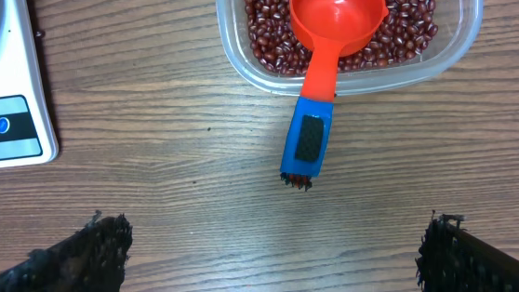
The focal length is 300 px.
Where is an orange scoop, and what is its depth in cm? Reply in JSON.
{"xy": [339, 8], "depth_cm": 22.6}
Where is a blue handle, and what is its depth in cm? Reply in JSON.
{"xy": [313, 109], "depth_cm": 17.8}
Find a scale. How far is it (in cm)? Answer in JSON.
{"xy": [19, 139], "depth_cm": 26.4}
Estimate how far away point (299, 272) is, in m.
0.279
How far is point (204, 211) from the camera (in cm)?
27.8
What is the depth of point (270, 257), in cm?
27.9
